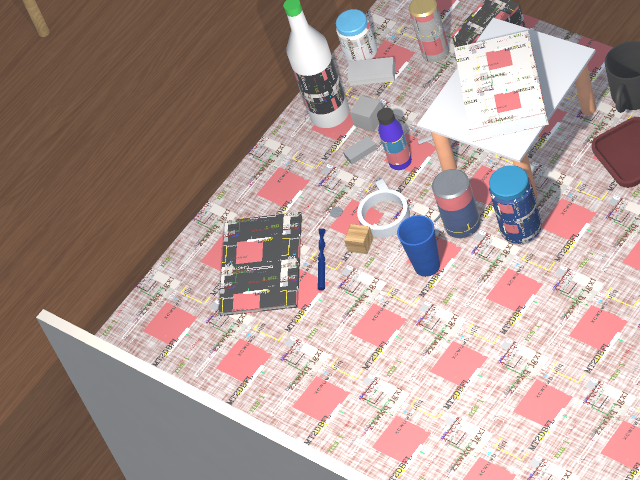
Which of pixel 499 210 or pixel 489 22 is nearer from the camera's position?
pixel 499 210

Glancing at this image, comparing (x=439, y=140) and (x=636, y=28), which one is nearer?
(x=439, y=140)

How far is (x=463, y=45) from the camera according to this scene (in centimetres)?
435.5

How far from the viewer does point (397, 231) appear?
4.07 metres

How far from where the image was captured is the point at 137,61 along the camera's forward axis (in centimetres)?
568.5

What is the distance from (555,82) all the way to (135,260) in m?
1.47

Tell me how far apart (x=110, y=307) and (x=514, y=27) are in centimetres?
139.9

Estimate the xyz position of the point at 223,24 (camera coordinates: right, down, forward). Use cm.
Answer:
(-23.4, -52.2, 569.4)

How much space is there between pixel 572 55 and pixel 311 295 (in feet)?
2.06

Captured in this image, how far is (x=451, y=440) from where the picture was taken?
12.817ft

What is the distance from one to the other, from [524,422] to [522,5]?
1828 mm

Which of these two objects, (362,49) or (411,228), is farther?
(362,49)

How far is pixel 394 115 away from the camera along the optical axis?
14.339 ft

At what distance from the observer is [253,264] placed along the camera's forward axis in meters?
4.22

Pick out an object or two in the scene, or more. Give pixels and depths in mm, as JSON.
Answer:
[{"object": "bottle", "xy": [393, 140], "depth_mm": 4222}, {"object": "cup", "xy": [420, 244], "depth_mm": 4038}]

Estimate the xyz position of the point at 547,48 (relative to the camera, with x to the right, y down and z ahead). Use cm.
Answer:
(40.5, -34.1, 418.9)

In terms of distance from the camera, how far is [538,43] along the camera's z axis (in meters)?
4.20

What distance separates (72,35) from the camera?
228.00 inches
